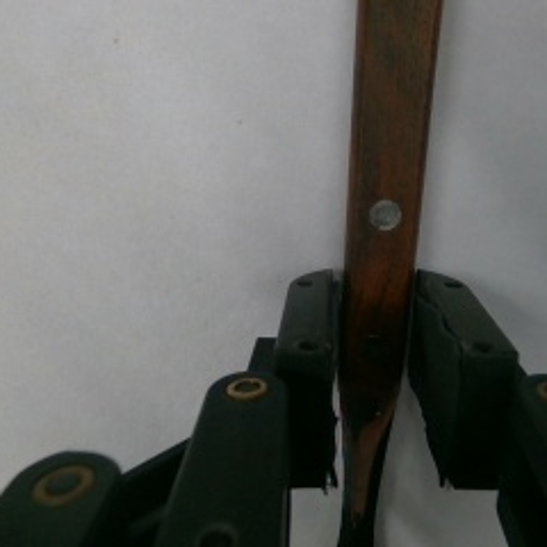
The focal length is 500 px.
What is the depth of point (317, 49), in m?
0.098
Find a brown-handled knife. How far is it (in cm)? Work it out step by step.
Location: (399, 23)
Opposite edges: (345, 270), (413, 274)
Size in the image = √((413 − 345)² + (274 − 270)²) = 68 px
Real size ≈ 1.1 cm
Depth = focal length × real size / size in the image = 500 × 1.1 / 68 = 8.1 cm
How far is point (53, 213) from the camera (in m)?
0.104
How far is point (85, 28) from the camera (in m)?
0.098
